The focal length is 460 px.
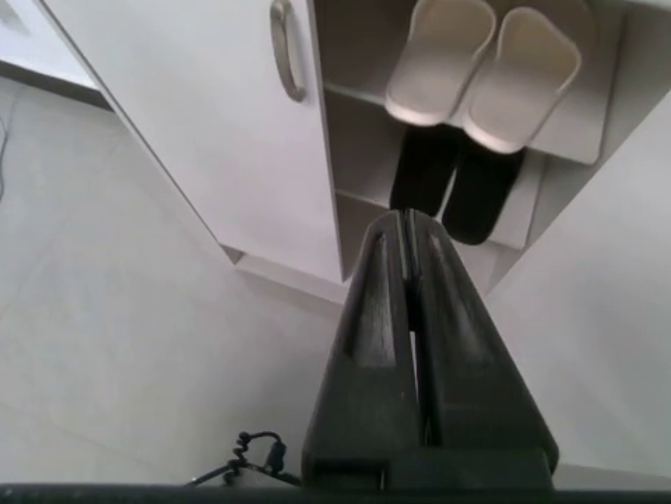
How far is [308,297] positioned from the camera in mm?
1134

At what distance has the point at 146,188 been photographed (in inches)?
50.70

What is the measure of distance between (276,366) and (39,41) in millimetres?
912

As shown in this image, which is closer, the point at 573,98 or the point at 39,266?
the point at 573,98

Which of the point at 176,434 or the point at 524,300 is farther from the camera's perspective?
the point at 176,434

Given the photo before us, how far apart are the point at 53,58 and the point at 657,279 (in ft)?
4.217

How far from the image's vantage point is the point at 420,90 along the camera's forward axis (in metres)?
0.538

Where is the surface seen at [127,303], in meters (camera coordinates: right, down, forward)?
(-0.524, 0.129, 1.194)

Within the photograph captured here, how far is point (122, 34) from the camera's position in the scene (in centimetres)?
42.4

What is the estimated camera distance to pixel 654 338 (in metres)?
0.403

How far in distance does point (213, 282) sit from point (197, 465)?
428mm

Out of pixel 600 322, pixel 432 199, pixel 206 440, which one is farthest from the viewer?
pixel 206 440

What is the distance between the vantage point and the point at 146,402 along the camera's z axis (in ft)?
3.652

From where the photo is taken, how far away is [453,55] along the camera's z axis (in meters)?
0.551

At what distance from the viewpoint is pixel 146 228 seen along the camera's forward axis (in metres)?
1.254

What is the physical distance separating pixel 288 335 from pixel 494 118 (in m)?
0.753

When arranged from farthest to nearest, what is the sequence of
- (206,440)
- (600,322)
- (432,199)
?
(206,440) → (432,199) → (600,322)

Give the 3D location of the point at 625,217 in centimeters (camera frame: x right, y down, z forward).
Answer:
(25.5, -3.0, 37.9)

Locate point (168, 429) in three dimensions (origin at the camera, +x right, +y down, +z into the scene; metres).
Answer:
(-0.387, 0.411, 1.089)

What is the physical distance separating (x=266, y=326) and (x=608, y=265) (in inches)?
33.36

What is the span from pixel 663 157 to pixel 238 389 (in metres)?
0.990

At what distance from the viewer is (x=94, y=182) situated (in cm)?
131.5

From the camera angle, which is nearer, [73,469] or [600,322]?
[600,322]
